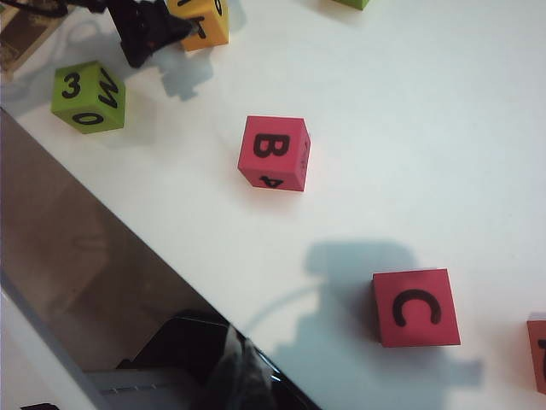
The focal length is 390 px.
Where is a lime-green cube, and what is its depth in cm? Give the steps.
Location: (88, 100)
Endpoints: (88, 62), (88, 132)
Size in pixels = 132 - 62 = 70 px
Actual size ~ 7.4 cm
Distance from the camera = focal length * actual size / size in pixels = 390 * 7.4 / 70 = 41.2 cm
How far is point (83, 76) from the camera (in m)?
0.393
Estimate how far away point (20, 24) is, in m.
0.459
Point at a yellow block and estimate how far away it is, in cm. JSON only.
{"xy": [215, 36], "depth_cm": 41.7}
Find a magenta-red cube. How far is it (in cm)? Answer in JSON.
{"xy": [274, 157], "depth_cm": 32.5}
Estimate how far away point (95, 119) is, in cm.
40.6
